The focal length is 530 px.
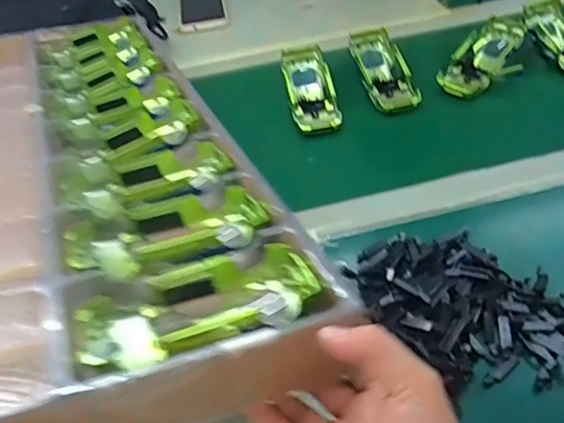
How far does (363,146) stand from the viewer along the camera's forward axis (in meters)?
0.832

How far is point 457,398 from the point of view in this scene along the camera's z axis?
1.225 ft

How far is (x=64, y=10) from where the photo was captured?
794mm

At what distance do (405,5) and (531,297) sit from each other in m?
0.560

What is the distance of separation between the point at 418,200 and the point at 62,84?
444 mm

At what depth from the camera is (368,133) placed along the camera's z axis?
80.8 cm

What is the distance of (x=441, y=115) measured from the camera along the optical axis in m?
0.744

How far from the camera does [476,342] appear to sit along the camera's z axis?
1.278 feet

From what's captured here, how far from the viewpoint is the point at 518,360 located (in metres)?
0.377

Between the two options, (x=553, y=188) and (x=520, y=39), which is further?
(x=520, y=39)

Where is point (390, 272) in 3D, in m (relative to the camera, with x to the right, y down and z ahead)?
(0.088, 0.050, 0.429)

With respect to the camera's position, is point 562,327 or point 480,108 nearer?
point 562,327

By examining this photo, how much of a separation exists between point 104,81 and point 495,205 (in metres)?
0.453

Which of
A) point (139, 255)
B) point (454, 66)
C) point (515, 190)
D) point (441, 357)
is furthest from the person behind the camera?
point (454, 66)

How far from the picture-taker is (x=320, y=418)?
29.0 cm

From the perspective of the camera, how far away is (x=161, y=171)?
45.2 centimetres

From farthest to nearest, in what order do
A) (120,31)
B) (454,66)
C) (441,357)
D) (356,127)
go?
(356,127), (120,31), (454,66), (441,357)

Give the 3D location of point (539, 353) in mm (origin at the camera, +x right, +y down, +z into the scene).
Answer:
(185, 102, 378)

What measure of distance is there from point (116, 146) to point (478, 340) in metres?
0.364

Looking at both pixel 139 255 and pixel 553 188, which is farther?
pixel 553 188

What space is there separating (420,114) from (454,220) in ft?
1.006

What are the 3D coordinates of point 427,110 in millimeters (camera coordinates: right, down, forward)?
(206, -143, 747)

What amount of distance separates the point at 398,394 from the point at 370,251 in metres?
0.251
